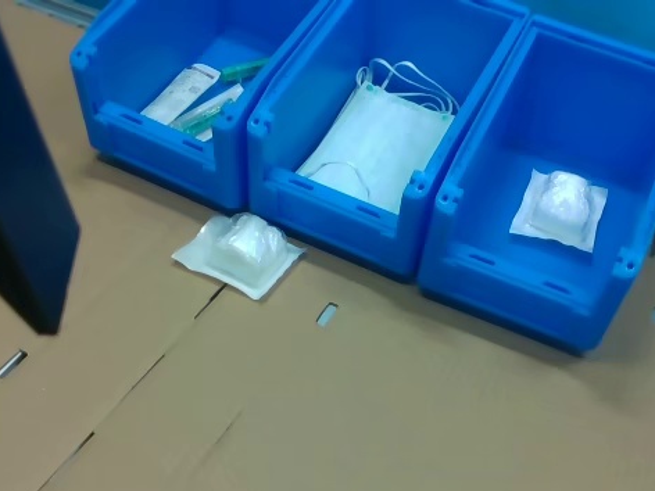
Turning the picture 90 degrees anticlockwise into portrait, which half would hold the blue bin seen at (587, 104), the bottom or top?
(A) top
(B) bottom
A
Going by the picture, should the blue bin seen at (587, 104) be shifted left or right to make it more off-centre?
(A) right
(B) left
A
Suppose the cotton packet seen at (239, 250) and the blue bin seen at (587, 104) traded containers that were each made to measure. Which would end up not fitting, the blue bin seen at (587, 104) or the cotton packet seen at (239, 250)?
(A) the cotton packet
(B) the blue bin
B
